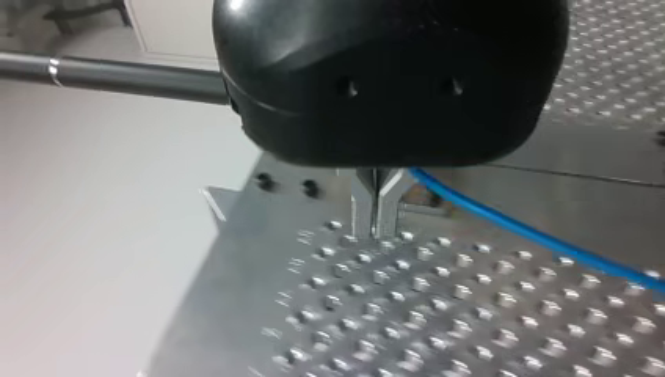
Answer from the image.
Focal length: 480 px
which is nearer, the spot at pixel (576,74) or the spot at pixel (543,289)
Answer:
the spot at pixel (543,289)
farther from camera: the spot at pixel (130,204) or the spot at pixel (408,322)?
Answer:
the spot at pixel (130,204)
Would the spot at pixel (603,302) be more than 50 cm from the camera in this shot? (yes/no)
Answer:
no
